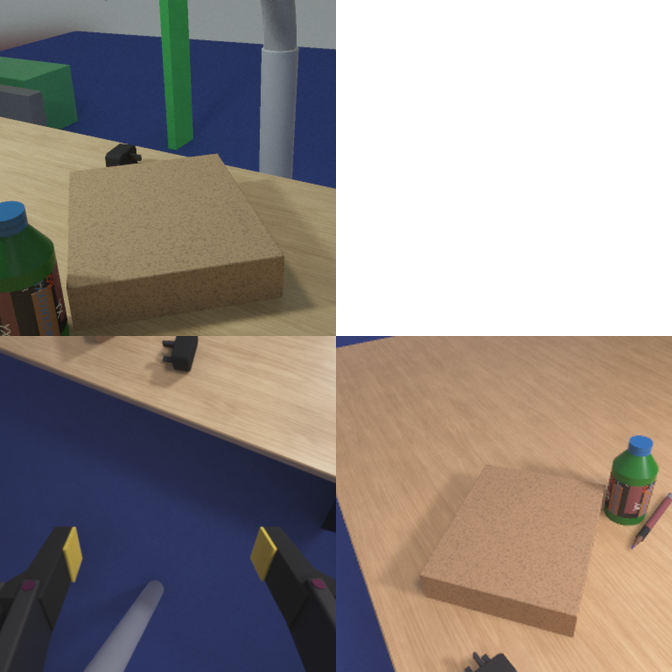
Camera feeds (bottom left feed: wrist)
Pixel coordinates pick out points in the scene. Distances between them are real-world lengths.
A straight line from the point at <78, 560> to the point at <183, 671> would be 135.3 cm long.
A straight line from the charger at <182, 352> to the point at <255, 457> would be 89.4 cm long.
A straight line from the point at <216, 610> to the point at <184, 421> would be 105.0 cm long.
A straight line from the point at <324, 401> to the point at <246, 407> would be 9.7 cm long.
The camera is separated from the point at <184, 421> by 36.1 cm.
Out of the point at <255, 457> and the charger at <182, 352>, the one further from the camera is the point at <255, 457>.
